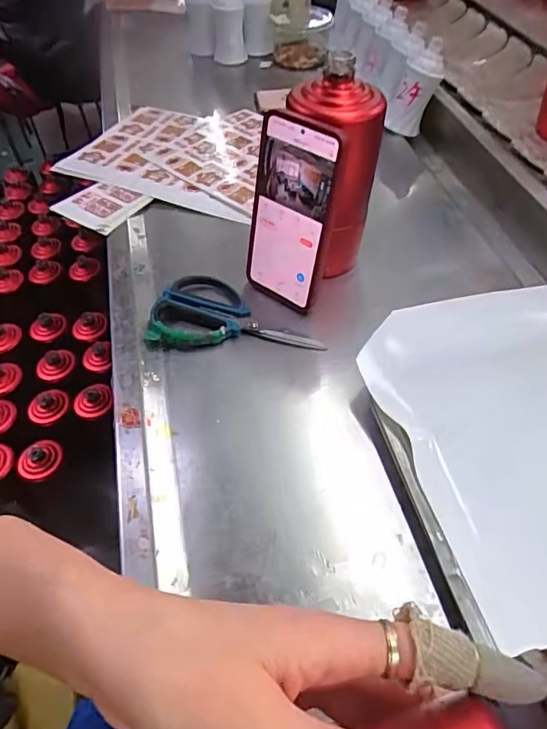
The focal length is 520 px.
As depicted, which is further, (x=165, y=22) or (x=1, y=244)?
(x=1, y=244)

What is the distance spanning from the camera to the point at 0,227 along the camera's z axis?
132.9 cm

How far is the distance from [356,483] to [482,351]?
16.0cm

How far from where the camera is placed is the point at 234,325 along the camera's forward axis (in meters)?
0.48

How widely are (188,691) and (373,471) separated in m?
0.25

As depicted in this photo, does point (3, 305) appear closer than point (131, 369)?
No

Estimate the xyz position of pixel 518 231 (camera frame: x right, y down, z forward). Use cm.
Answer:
(28.2, -15.3, 59.5)

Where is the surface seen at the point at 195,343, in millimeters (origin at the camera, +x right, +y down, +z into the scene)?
(-72, -19, 476)

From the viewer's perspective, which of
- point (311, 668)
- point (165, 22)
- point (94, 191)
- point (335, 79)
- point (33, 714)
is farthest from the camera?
point (165, 22)

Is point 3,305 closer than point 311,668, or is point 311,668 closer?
point 311,668

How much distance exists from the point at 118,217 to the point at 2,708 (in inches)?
19.36

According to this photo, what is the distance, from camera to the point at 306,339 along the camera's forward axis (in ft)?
1.59

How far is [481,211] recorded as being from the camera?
0.64 m

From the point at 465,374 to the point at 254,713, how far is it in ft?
1.08

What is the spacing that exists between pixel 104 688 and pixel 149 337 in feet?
1.09

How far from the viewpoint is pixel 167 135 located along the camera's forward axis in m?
0.73

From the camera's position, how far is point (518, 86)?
884 mm

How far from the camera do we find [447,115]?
0.76 metres

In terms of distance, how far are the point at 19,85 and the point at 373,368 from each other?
1354mm

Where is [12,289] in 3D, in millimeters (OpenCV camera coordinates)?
(-605, -174, 1197)

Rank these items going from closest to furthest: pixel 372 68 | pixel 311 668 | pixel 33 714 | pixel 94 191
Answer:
pixel 311 668, pixel 33 714, pixel 94 191, pixel 372 68

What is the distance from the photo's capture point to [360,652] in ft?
0.64

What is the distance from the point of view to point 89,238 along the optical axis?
1210 millimetres
